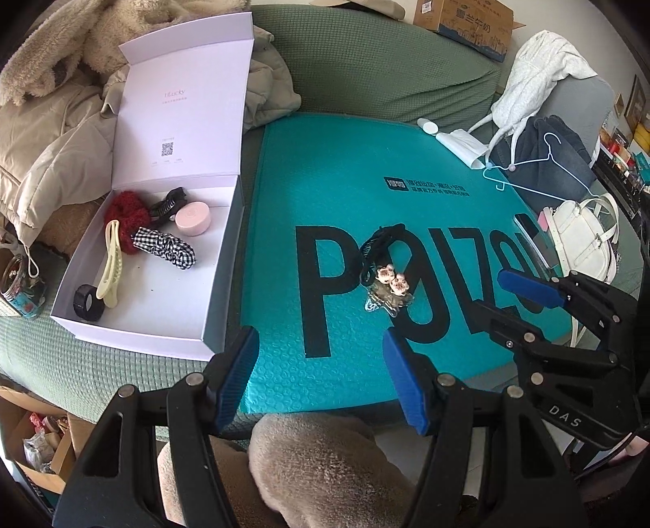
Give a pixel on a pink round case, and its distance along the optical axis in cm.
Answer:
(193, 218), 30.0 cm

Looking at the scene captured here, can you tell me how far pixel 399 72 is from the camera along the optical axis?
21.44 inches

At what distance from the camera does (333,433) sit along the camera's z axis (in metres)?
0.176

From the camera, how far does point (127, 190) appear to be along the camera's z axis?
0.288 m

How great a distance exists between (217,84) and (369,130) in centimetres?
39.8

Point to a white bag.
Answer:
(581, 240)

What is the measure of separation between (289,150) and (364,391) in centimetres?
42.7

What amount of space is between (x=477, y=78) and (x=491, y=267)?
0.690m

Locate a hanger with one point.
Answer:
(540, 163)

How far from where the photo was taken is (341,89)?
586mm

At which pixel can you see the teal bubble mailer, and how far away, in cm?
(366, 175), 42.9 cm

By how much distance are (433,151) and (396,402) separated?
56.4cm

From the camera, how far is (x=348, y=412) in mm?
207

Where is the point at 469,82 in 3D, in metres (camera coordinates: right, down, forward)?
(0.480, -0.586, 0.549)

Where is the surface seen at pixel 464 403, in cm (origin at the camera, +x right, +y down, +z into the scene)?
(4.5, 4.5, 6.0)

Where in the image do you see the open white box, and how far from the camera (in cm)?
[134,321], 22.8 cm

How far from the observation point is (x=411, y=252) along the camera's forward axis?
13.06 inches

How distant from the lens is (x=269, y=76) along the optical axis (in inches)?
17.98

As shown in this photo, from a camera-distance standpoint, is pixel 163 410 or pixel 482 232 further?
pixel 482 232

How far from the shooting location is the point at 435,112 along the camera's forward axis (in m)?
0.659

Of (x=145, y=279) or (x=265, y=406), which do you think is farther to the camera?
(x=145, y=279)

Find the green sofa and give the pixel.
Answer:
(386, 61)

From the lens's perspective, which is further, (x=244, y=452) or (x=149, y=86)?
(x=149, y=86)
